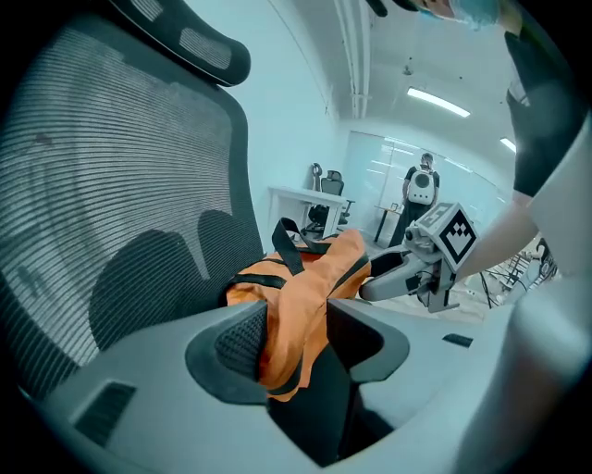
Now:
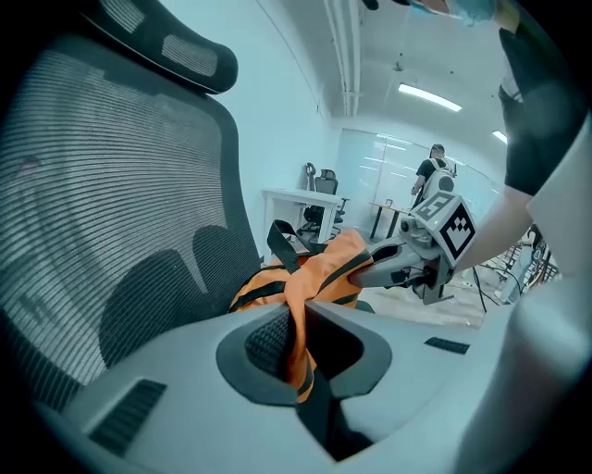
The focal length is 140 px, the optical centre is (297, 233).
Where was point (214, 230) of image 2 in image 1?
[219, 216]
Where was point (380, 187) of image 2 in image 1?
[386, 191]
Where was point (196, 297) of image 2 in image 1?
[197, 282]
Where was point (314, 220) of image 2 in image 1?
[318, 221]
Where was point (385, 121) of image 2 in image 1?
[393, 125]
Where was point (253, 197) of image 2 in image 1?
[260, 194]
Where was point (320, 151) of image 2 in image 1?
[327, 152]
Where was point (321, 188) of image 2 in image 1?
[327, 189]
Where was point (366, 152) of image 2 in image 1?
[373, 155]
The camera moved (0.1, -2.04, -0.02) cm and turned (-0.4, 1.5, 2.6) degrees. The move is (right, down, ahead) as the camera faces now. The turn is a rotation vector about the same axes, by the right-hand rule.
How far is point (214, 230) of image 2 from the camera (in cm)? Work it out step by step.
Match in image 1: (219, 216)
Lens distortion: too large to triangulate
Estimated depth ≈ 26.9 cm
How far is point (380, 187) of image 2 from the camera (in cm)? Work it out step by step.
Match in image 1: (386, 191)
Lens distortion: too large to triangulate
Estimated depth ≈ 311.6 cm
